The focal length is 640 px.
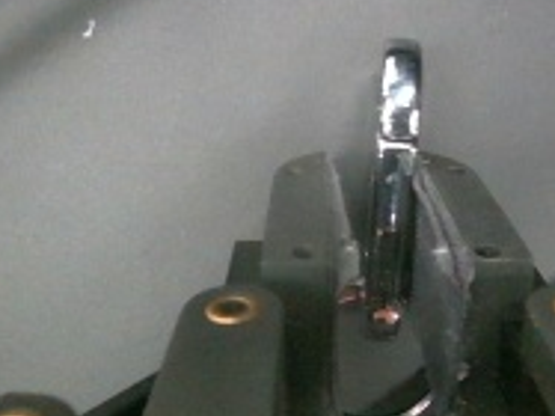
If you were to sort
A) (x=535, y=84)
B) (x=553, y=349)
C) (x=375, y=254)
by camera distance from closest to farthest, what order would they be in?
(x=553, y=349) → (x=375, y=254) → (x=535, y=84)

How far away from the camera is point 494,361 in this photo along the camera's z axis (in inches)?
3.02

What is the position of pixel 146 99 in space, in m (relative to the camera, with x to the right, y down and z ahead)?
(-0.024, -0.020, 0.118)

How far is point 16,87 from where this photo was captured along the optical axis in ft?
0.391

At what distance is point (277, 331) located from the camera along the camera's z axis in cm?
6.7

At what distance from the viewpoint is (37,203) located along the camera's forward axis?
0.395 feet

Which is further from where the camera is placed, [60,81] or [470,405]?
[60,81]

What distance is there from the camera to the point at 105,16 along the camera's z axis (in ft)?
0.386

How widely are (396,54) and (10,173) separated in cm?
7.4

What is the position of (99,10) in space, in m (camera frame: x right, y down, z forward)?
(-0.033, -0.036, 0.118)

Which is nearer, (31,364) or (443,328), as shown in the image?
(443,328)

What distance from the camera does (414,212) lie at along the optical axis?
93 millimetres

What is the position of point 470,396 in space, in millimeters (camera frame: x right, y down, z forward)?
(24, 23, 79)

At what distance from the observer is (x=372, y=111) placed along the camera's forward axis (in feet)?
0.377

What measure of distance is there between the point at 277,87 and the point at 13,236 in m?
0.056

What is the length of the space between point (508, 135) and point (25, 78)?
90mm

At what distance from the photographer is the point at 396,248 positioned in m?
0.094

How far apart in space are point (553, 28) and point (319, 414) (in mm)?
82

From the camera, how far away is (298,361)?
0.075 m

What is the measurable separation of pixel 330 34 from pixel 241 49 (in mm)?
17

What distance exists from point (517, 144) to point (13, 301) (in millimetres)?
97

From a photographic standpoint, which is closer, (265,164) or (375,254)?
(375,254)

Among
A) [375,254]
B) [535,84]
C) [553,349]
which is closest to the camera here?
[553,349]
